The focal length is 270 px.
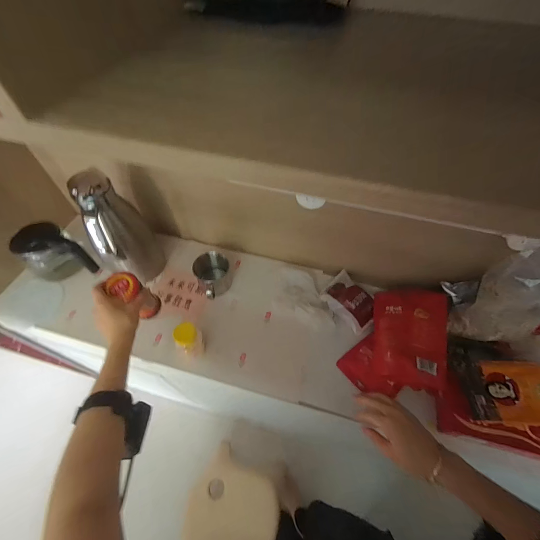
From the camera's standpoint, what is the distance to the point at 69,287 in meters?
0.72

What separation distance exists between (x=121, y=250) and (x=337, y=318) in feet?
1.78

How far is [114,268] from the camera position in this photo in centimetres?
68.0

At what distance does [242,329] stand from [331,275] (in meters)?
0.30

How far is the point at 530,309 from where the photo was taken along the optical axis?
55.7 cm

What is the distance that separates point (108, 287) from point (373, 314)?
23.14 inches

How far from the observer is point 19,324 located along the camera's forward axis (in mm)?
700

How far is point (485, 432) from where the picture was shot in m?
0.51

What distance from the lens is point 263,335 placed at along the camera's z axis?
66.4cm

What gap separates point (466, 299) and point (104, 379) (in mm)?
737

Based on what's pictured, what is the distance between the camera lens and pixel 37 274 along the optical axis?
0.69 metres

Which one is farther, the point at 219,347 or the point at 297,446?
the point at 297,446

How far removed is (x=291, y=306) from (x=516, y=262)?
0.46 meters

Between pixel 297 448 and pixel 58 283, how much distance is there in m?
1.11

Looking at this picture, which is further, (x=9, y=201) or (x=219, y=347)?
(x=9, y=201)

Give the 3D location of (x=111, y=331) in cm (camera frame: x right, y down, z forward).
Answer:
(-26.0, 10.1, 44.1)

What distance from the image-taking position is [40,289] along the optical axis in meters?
0.71

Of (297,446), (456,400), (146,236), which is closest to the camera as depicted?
(456,400)

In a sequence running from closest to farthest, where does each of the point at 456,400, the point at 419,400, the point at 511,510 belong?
the point at 511,510 < the point at 456,400 < the point at 419,400

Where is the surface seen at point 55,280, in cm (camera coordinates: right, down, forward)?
(-57.3, 2.7, 71.8)

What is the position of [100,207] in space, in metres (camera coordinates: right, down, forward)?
(-0.353, -0.130, 0.559)

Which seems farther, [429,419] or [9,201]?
[9,201]

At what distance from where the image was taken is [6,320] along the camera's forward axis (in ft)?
2.28
